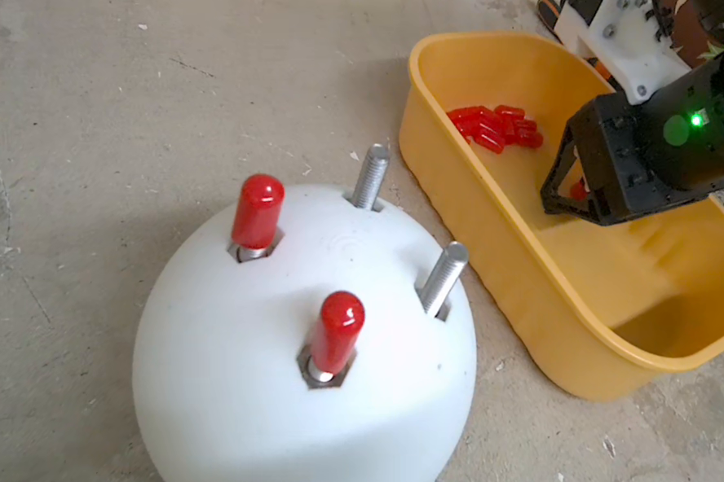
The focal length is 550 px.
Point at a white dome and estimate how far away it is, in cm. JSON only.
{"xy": [297, 378], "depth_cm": 14.3}
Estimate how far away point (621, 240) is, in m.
0.399
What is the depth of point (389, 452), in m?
0.155
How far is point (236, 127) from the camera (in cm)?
34.1
